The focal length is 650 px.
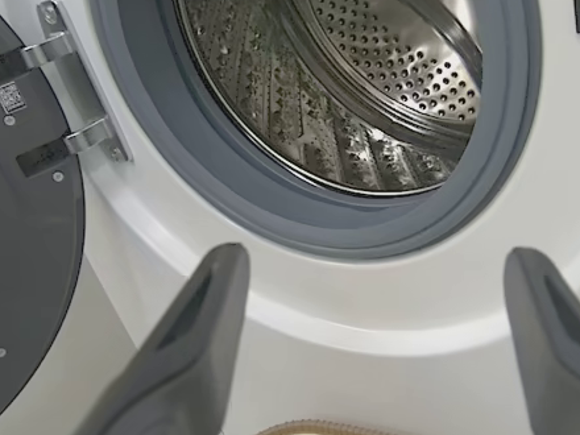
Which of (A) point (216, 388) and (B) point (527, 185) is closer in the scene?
(A) point (216, 388)

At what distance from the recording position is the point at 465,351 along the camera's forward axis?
456mm

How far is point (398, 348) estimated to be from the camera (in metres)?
0.496

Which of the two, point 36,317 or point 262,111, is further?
point 262,111

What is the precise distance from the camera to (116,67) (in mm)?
497

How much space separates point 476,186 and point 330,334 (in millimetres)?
199

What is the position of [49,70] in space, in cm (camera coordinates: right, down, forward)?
(-18.4, -11.3, 50.8)

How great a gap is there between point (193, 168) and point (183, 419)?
1.487 ft

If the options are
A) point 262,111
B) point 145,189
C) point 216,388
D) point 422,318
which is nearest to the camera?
point 216,388

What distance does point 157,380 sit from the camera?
0.077 m

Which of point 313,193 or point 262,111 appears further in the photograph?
point 262,111

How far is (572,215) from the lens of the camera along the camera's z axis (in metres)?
0.369

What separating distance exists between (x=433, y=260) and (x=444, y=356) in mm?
73

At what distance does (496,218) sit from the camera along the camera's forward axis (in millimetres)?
403

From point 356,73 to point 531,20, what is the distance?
1.517 feet

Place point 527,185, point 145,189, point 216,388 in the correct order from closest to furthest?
1. point 216,388
2. point 527,185
3. point 145,189

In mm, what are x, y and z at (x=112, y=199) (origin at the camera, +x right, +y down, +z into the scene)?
(-153, -16, 578)

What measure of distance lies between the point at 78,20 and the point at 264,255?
0.755ft

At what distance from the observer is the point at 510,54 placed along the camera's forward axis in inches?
13.10

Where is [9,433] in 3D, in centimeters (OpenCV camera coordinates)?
(-37.0, 28.4, 92.4)

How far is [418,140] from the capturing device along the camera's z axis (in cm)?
75.2

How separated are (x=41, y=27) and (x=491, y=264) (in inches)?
14.96

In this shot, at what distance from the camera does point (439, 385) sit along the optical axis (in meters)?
0.491
